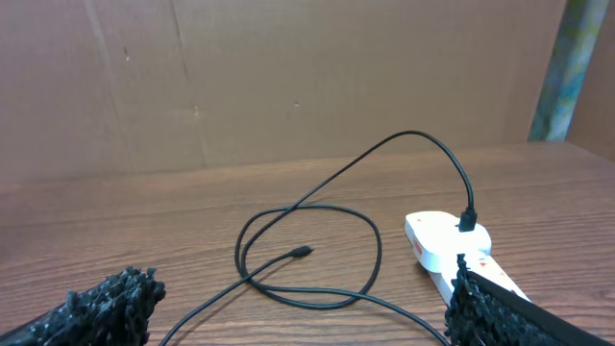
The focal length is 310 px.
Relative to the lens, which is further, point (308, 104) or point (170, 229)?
point (308, 104)

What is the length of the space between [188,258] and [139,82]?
361mm

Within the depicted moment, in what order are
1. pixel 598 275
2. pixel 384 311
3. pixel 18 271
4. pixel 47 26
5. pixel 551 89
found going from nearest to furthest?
1. pixel 384 311
2. pixel 598 275
3. pixel 18 271
4. pixel 47 26
5. pixel 551 89

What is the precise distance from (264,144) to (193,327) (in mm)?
385

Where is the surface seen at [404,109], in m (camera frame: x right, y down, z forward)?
(0.192, -0.121, 0.601)

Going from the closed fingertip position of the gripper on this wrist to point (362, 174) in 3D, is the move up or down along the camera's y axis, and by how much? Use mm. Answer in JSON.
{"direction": "up", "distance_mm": 30}

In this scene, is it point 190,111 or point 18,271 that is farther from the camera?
point 190,111

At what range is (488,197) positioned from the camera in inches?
18.14

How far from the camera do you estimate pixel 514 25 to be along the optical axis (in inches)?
21.48

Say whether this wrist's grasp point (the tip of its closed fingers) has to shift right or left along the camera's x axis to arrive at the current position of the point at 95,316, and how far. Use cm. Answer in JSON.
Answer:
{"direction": "left", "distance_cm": 4.6}

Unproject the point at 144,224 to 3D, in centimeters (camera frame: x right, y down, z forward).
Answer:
(-23.9, 7.9, 46.3)

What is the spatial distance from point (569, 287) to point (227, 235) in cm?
38.5

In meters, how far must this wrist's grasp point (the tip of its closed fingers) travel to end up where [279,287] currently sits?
0.250

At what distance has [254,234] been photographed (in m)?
0.421

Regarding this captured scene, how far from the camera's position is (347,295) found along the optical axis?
1.026 ft

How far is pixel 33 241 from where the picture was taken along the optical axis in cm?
44.4

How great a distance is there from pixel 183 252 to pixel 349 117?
380 millimetres

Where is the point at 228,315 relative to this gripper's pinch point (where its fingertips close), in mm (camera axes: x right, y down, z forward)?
(-75, 107, 211)

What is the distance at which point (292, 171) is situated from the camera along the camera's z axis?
1.935 ft

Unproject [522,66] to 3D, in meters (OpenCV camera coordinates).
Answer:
(0.405, -0.195, 0.575)

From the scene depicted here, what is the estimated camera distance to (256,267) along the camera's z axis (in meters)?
0.364

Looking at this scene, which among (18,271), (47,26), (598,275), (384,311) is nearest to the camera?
(384,311)

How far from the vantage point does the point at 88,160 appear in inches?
24.61

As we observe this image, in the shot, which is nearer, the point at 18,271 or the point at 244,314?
the point at 244,314

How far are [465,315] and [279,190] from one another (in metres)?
0.448

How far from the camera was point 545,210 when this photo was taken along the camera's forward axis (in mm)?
421

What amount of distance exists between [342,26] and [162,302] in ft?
1.618
